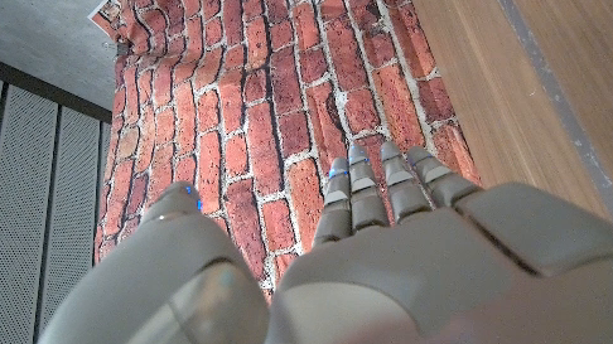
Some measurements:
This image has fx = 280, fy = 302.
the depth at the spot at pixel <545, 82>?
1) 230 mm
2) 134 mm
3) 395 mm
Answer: 1
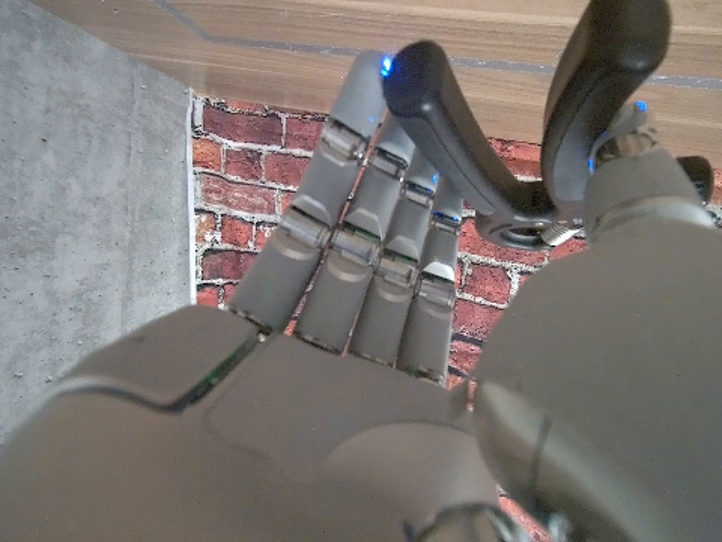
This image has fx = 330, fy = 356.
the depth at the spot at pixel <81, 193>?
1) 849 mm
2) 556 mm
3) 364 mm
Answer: 2
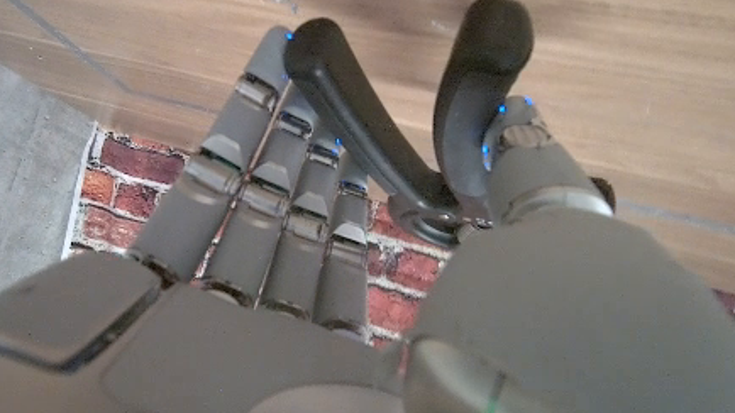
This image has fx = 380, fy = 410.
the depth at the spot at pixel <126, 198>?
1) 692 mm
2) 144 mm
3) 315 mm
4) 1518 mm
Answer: 1
